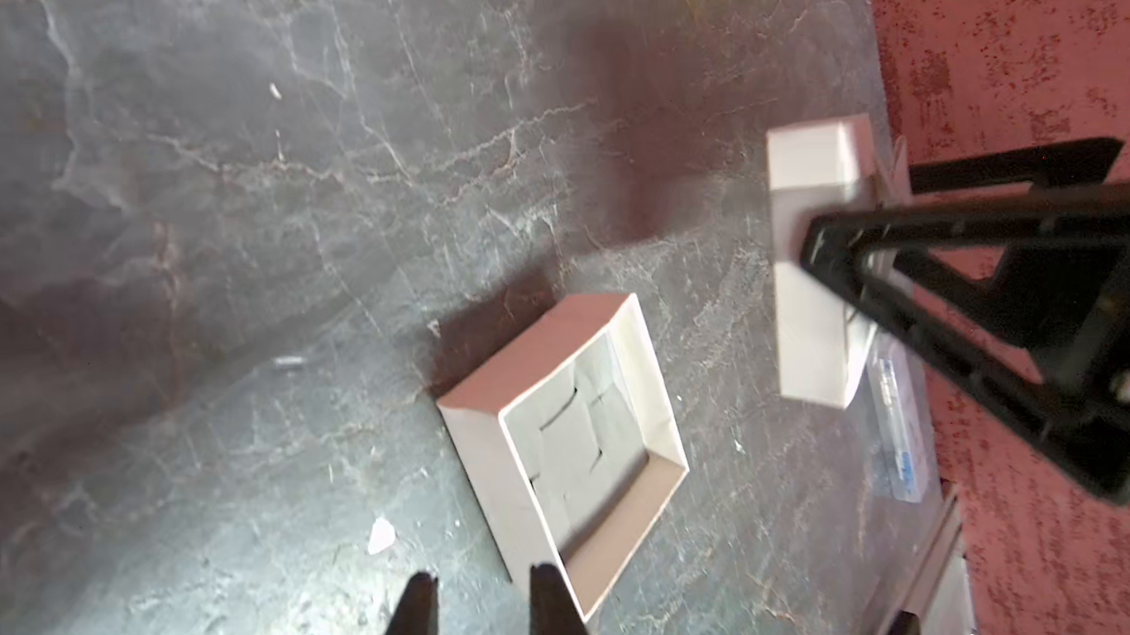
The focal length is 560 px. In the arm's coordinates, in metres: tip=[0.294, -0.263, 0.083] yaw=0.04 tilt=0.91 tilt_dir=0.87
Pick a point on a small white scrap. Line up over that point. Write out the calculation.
Small white scrap: at (384, 533)
Going straight down, the gripper lands at: (309, 516)
Offset right in the picture ≈ 0.023 m
Offset up in the picture ≈ -0.008 m
Picture right, in the arm's axes = (cos(yaw), sin(yaw)) = (cos(0.04), sin(0.04)) = (0.999, 0.040)
Picture up, in the arm's axes = (-sin(yaw), cos(yaw)) = (-0.040, 0.999)
Move = offset right × picture right + offset up × picture up = 0.023 × (0.999, 0.040) + (-0.008) × (-0.040, 0.999) = (0.023, -0.007) m
New position = tip + move = (0.294, -0.263) + (0.023, -0.007) = (0.317, -0.270) m
Length of the move = √(0.023² + (-0.007)²) = 0.024 m
Lined up before moving (within 0.02 m)? 0.024 ≥ 0.02, so no
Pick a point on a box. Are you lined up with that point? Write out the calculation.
Box: at (560, 416)
Going straight down, the gripper lands at: (309, 516)
Offset right in the picture ≈ 0.081 m
Offset up in the picture ≈ 0.021 m
Picture right, in the arm's axes = (cos(yaw), sin(yaw)) = (cos(0.04), sin(0.04)) = (0.999, 0.040)
Picture up, in the arm's axes = (-sin(yaw), cos(yaw)) = (-0.040, 0.999)
Move = offset right × picture right + offset up × picture up = 0.081 × (0.999, 0.040) + 0.021 × (-0.040, 0.999) = (0.080, 0.024) m
New position = tip + move = (0.294, -0.263) + (0.080, 0.024) = (0.374, -0.239) m
Length of the move = √(0.080² + 0.024²) = 0.084 m
Lined up (within 0.02 m)? 0.084 ≥ 0.02, so no
